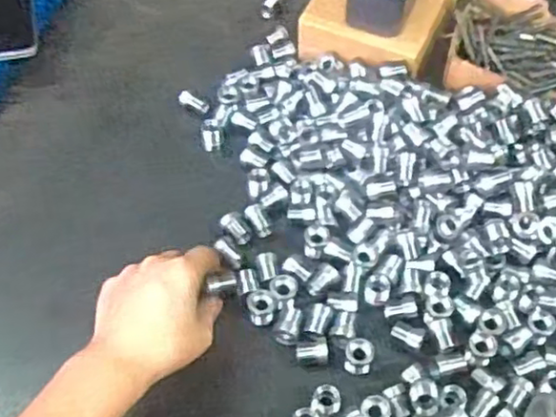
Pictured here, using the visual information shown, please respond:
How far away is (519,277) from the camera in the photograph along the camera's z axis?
519 millimetres

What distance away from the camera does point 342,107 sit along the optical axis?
0.60 metres

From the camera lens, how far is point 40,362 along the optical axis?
0.52m

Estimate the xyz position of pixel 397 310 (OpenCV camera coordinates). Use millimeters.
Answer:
(91, 78, 504)

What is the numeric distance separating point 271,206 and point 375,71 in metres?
0.17

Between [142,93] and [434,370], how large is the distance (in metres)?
0.39

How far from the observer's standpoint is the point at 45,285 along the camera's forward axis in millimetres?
550

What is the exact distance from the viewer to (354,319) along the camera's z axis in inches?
19.68

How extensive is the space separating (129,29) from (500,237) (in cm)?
43.2

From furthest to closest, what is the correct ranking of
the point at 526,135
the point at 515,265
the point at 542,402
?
the point at 526,135 → the point at 515,265 → the point at 542,402

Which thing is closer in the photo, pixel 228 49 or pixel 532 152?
pixel 532 152

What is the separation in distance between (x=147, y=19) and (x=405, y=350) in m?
0.45

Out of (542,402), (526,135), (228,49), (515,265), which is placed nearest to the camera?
(542,402)

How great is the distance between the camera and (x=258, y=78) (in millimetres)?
655

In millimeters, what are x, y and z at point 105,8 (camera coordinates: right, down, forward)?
(-177, -205, 726)

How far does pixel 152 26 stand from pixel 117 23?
3.4 cm

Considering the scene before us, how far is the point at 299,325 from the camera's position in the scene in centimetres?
49.6

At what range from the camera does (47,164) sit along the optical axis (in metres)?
0.61

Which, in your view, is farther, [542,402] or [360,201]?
[360,201]

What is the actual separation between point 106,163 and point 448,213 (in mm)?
311

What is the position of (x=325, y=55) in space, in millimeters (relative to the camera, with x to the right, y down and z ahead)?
(46, -143, 649)

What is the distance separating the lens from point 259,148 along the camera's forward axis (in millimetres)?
608

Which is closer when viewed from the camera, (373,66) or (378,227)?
(378,227)
